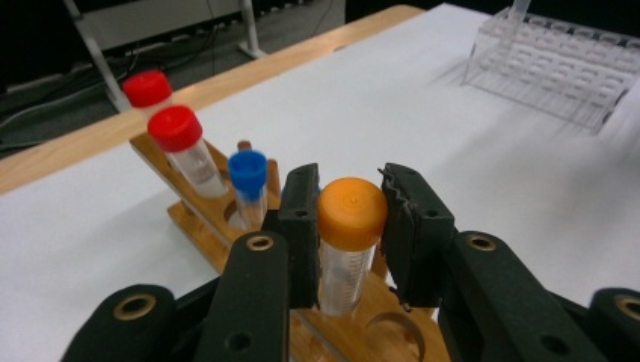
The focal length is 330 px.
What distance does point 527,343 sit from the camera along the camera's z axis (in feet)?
0.150

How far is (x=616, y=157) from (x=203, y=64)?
1.900 m

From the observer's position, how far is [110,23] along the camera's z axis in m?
1.401

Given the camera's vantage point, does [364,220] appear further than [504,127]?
No

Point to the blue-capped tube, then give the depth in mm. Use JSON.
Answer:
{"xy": [249, 184], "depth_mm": 125}

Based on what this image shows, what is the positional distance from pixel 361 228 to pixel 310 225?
0.053 feet

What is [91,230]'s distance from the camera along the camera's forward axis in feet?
0.873

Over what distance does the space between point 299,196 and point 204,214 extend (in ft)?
0.326

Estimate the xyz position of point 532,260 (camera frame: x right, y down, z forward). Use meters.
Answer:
(0.156, 0.058, 0.239)

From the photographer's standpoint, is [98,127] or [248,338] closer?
[248,338]

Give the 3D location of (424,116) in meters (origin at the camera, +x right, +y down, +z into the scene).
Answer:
(0.117, -0.073, 0.367)

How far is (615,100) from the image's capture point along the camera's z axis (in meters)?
0.316

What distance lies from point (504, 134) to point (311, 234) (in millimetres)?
335

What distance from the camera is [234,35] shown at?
2095mm

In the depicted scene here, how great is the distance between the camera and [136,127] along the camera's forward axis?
1.305 feet

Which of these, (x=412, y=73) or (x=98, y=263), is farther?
(x=412, y=73)

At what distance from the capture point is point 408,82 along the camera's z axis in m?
0.421

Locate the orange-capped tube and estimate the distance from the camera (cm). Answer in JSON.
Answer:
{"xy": [347, 243], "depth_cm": 8.7}

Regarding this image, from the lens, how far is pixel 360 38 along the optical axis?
0.569 metres
